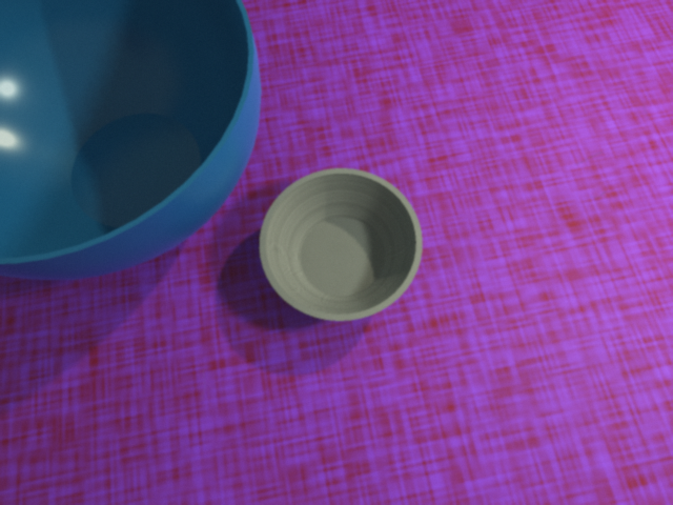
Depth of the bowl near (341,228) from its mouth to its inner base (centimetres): 2.9 cm
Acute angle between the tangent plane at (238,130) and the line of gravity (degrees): 1 deg
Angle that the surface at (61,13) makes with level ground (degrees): 66 deg
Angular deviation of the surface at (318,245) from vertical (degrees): 90 deg
